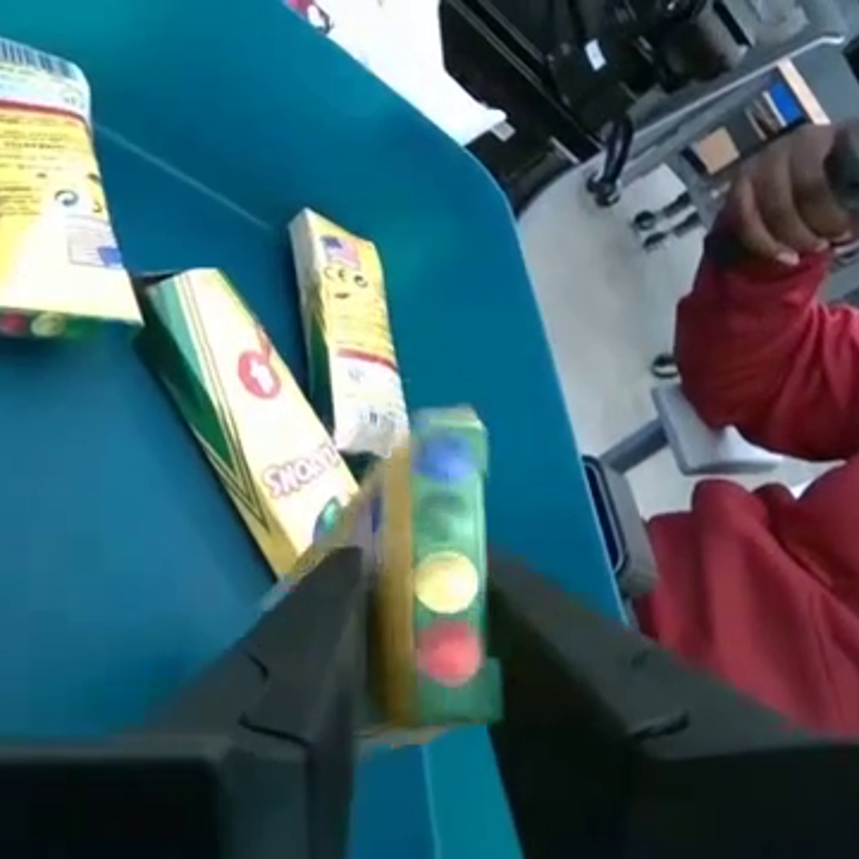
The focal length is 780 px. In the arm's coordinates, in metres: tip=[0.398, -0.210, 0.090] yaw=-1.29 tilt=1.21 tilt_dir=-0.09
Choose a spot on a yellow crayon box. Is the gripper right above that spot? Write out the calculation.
Yellow crayon box: at (435, 561)
Where the gripper would land: (90, 737)
Gap right in the image: about -0.015 m (as if seen from straight overhead; perspective puts the point's pixel right of the landing spot)
Gap up in the image: about -0.012 m (as if seen from straight overhead; perspective puts the point's pixel above the landing spot)
Image right, in the arm's axes = (cos(yaw), sin(yaw)) = (cos(-1.29), sin(-1.29)) = (0.277, -0.961)
Image up, in the arm's axes = (-sin(yaw), cos(yaw)) = (0.961, 0.277)
Move = gap right * image right + gap up * image up = -0.015 * (0.277, -0.961) + (-0.012) * (0.961, 0.277) = (-0.016, 0.011) m
New position = tip + move = (0.398, -0.210) + (-0.016, 0.011) = (0.382, -0.199) m
Length of the move = sqrt((-0.016)^2 + 0.011^2) = 0.019 m
Lined up (within 0.02 m)? 0.019 < 0.02, so yes
